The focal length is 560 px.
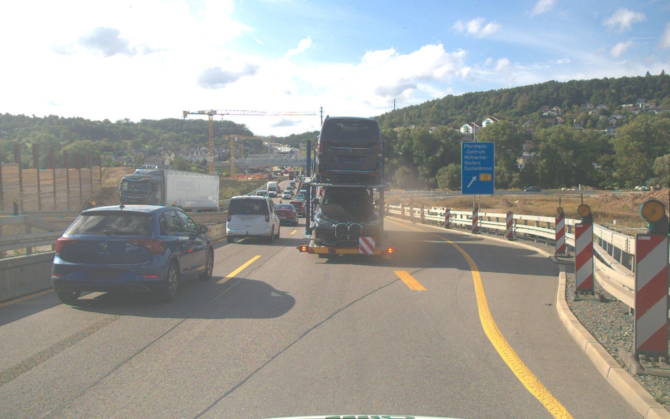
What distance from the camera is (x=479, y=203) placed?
98.8 ft

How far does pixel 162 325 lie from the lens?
289 inches

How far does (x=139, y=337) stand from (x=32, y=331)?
1.38m

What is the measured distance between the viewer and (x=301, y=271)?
41.7 feet

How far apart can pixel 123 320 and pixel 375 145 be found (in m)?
9.24

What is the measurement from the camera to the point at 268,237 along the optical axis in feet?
72.0

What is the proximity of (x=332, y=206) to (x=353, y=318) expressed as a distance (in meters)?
8.16

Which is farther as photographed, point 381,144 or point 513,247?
point 513,247

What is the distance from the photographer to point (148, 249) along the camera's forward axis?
25.7ft

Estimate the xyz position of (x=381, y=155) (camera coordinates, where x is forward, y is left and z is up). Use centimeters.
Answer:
(1526, -111, 130)

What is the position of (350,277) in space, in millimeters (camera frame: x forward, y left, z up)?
(11785, -204, -1414)

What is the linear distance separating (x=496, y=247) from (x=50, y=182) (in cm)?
4441

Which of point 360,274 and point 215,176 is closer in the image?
point 360,274

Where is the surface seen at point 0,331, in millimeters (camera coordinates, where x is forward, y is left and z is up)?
(6589, 3971, -1394)

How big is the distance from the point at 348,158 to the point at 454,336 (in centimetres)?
908

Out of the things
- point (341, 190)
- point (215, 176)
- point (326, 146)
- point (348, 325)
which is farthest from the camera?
point (215, 176)

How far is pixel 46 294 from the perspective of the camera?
779 centimetres

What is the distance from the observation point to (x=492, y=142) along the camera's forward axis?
33.7 metres

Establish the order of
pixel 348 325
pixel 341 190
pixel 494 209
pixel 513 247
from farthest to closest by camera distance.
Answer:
pixel 494 209 → pixel 513 247 → pixel 341 190 → pixel 348 325

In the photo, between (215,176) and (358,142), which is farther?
(215,176)

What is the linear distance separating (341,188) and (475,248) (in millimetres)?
6375

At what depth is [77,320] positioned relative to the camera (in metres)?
7.42

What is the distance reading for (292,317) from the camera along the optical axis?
24.7 ft
